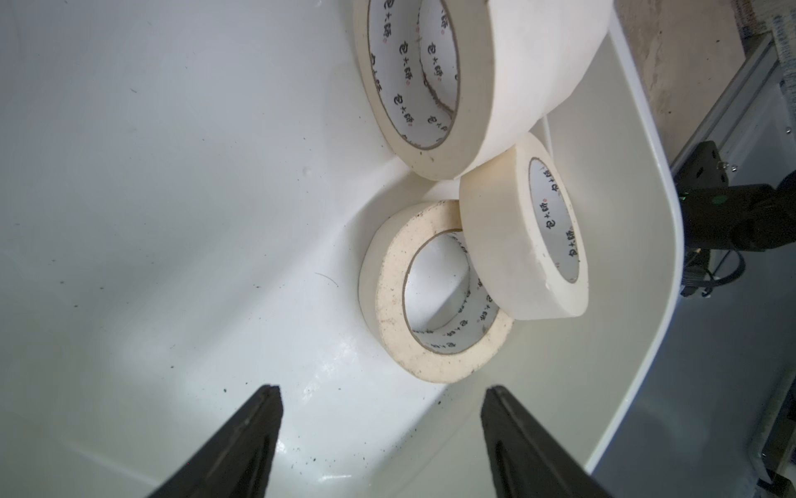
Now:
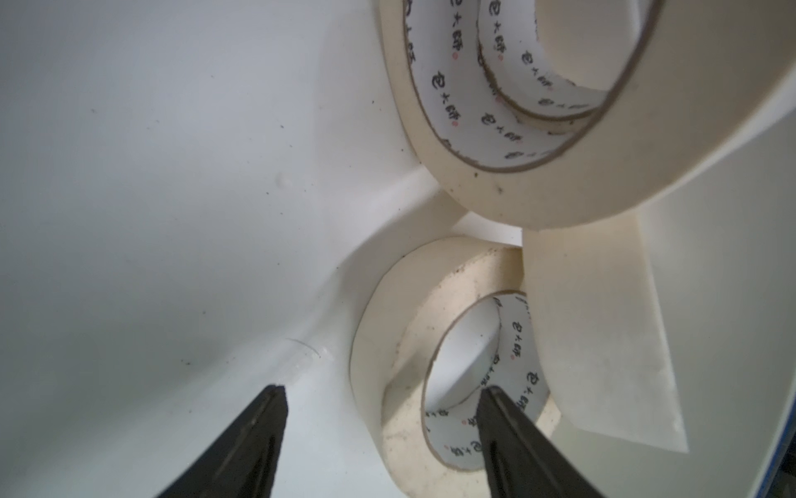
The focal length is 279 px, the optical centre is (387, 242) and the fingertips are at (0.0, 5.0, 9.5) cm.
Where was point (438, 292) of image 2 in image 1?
[406, 229]
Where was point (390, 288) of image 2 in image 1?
[380, 236]
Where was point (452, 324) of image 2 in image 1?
[419, 250]
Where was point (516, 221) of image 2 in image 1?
[443, 177]
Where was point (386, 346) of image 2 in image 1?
[377, 266]
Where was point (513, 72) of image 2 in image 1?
[448, 87]
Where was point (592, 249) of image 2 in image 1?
[490, 189]
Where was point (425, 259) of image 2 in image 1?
[402, 214]
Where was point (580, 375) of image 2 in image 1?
[495, 268]
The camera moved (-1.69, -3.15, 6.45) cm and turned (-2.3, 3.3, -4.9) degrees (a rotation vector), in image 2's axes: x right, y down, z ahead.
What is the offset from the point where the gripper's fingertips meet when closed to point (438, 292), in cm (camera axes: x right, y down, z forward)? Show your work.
In image 1: (406, 229)
Lens distortion: small
Without the rotation = (406, 229) rotated by (2.3, -3.3, 4.9) degrees = (391, 219)
Shift in y = 219 - 292 = -73 px
Pixels from centre = 219 - 242 = -23 px
Depth = (focal length * move down - pixels from centre * move ahead) / shift = (279 * (-3.15) - (-23) * 6.45) / (-73) = (-878.85 - (-148.35)) / (-73) = -730.5 / (-73) = 10.0 cm
Right of the camera = (x - centre x) * depth / focal length = (438 - 387) * 10.0 / 279 = 1.8 cm
Down from the camera = (y - centre y) * depth / focal length = (292 - 242) * 10.0 / 279 = 1.8 cm
From the fingertips = (right, down, depth) - fingertips = (1.8, 1.8, 10.0) - (0.0, 5.0, 9.5) = (1.8, -3.2, 0.5) cm
Is that point where the fingertips would close? no
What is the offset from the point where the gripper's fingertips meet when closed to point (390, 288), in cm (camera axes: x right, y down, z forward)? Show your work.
In image 1: (380, 236)
Lens distortion: small
Without the rotation = (380, 236) rotated by (2.3, -3.3, 4.9) degrees = (365, 223)
Shift in y = 223 - 288 = -65 px
Pixels from centre = 223 - 242 = -19 px
Depth = (focal length * move down - pixels from centre * move ahead) / shift = (279 * (-3.15) - (-19) * 6.45) / (-65) = (-878.85 - (-122.55)) / (-65) = -756.3 / (-65) = 11.6 cm
Right of the camera = (x - centre x) * depth / focal length = (390 - 387) * 11.6 / 279 = 0.1 cm
Down from the camera = (y - centre y) * depth / focal length = (288 - 242) * 11.6 / 279 = 1.9 cm
From the fingertips = (right, down, depth) - fingertips = (0.1, 1.9, 11.6) - (0.0, 5.0, 9.5) = (0.1, -3.1, 2.1) cm
Is that point where the fingertips would close? no
